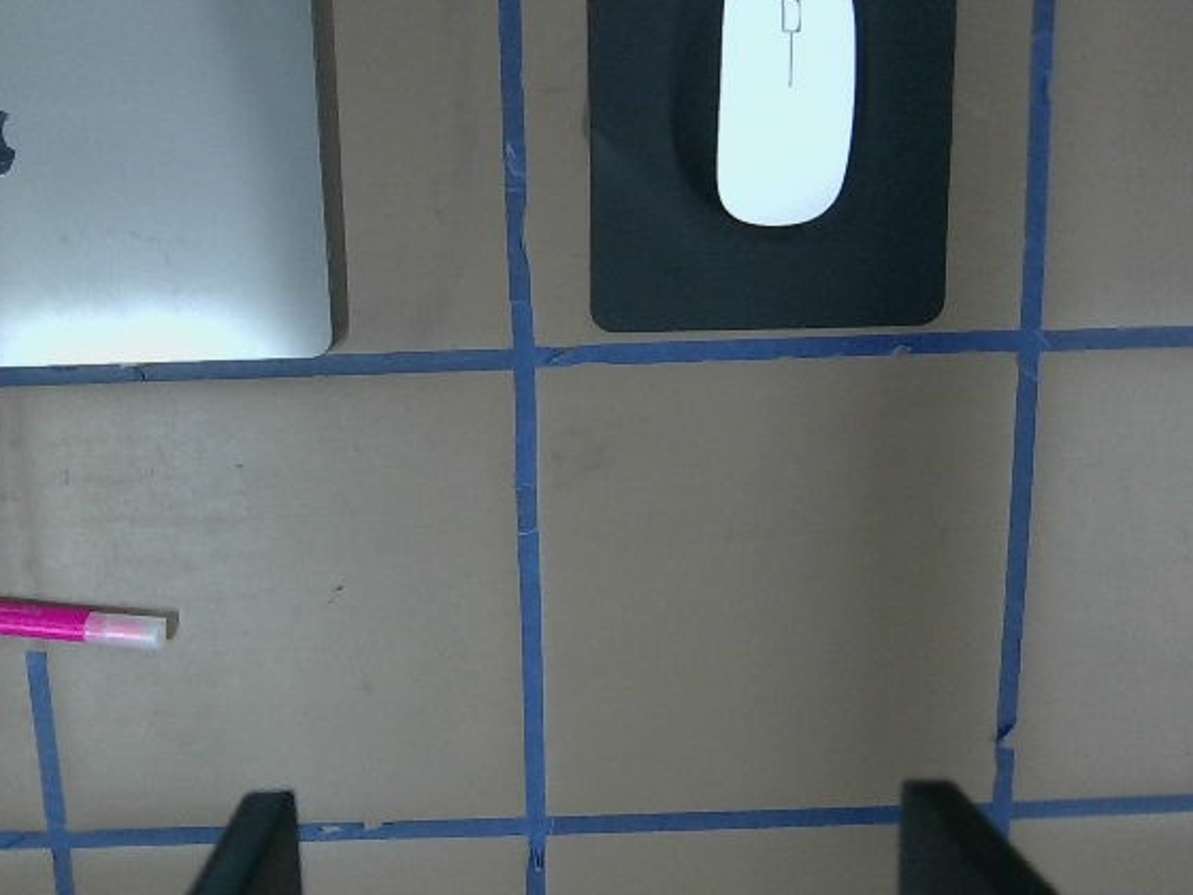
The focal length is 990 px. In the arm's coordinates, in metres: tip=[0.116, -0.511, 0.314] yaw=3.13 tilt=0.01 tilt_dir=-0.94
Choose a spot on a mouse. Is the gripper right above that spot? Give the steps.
Mouse: at (787, 52)
Going straight down, the gripper lands at: (549, 500)
Error right in the picture ≈ 0.104 m
Error up in the picture ≈ 0.197 m
Picture right, in the arm's axes = (cos(yaw), sin(yaw)) = (cos(3.13), sin(3.13)) = (-1.000, 0.012)
Picture up, in the arm's axes = (-sin(yaw), cos(yaw)) = (-0.012, -1.000)
Move = error right * picture right + error up * picture up = 0.104 * (-1.000, 0.012) + 0.197 * (-0.012, -1.000) = (-0.106, -0.196) m
Goal = tip + move = (0.116, -0.511) + (-0.106, -0.196) = (0.010, -0.707) m
Length of the move = sqrt((-0.106)^2 + (-0.196)^2) = 0.223 m
Lined up (within 0.02 m)? 0.223 >= 0.02, so no
